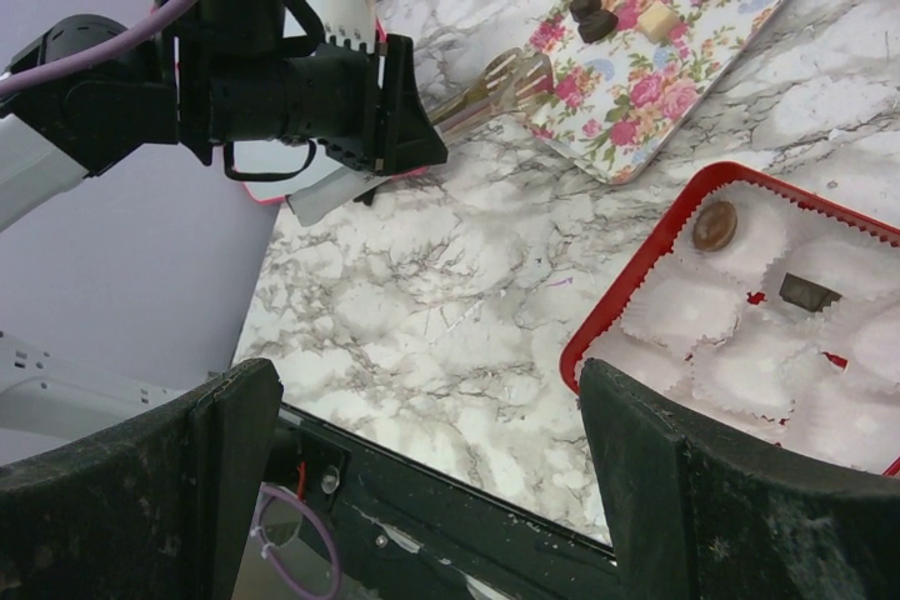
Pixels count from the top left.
To fit around the brown round at <716, 221>, the fingers should spread 2.7 centimetres.
Relative to the camera, the red box at <720, 174> sits at a depth of 36.1 centimetres.
